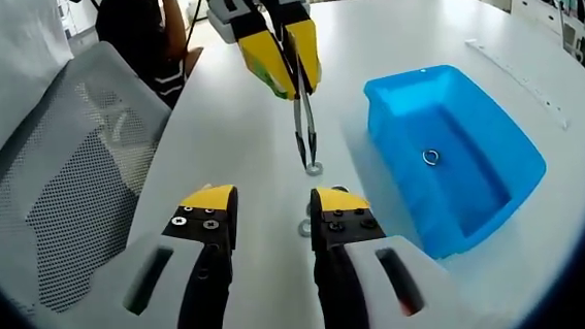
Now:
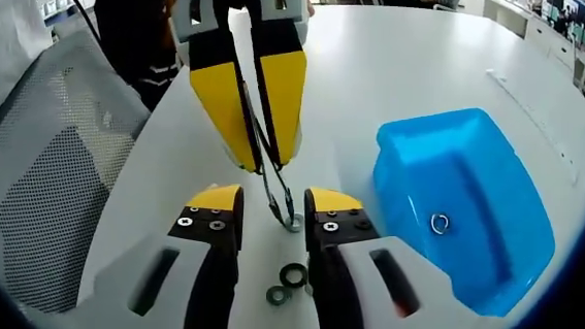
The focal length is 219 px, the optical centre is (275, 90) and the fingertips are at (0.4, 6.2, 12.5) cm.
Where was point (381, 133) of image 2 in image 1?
[368, 88]
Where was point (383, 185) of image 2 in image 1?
[377, 132]
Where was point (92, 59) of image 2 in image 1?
[116, 65]
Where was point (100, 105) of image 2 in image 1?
[127, 106]
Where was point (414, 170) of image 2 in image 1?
[403, 119]
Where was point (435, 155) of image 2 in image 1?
[420, 106]
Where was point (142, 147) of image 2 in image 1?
[170, 139]
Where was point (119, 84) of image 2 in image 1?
[142, 86]
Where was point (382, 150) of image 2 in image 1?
[371, 102]
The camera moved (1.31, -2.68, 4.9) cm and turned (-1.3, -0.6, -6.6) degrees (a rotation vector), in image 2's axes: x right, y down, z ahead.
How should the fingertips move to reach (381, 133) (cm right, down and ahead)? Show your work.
Same point in image 1: (368, 88)
Lens distortion: too large to triangulate
Estimated depth ≈ 13.6 cm
Right of the camera ≈ 7.3 cm
Down from the camera ≈ 3.0 cm
From the fingertips = (right, down, depth) − fingertips = (7.3, 3.0, 13.6) − (0.4, 6.2, 12.5) = (6.9, -3.2, 1.1) cm
Between the fingers? no
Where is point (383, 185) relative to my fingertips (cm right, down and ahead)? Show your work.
Same point in image 1: (377, 132)
Lens distortion: too large to triangulate
Estimated depth ≈ 13.5 cm
Right of the camera ≈ 7.8 cm
Down from the camera ≈ 6.9 cm
From the fingertips = (right, down, depth) − fingertips = (7.8, 6.9, 13.5) − (0.4, 6.2, 12.5) = (7.4, 0.7, 1.0) cm
Between the fingers? no
